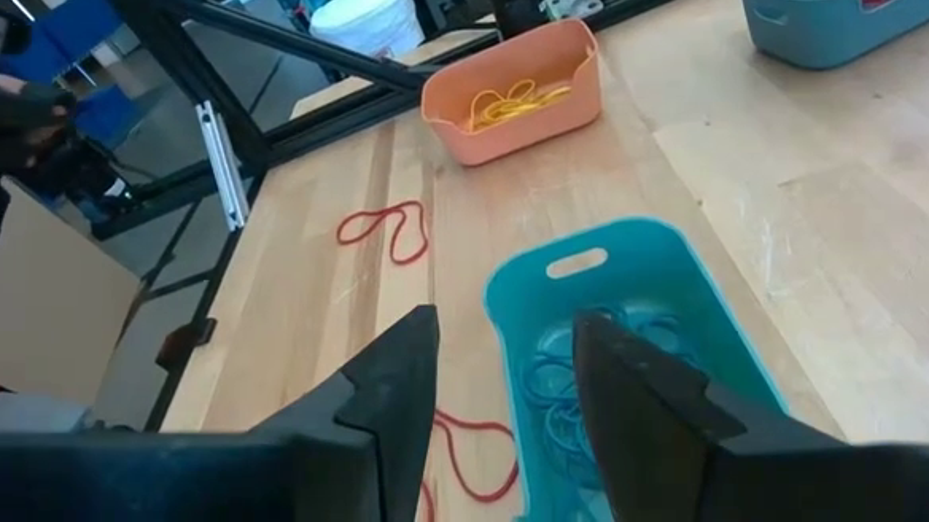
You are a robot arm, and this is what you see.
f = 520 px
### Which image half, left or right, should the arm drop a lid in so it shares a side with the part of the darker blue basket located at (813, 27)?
right

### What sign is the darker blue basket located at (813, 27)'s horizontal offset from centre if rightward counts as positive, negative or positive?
positive

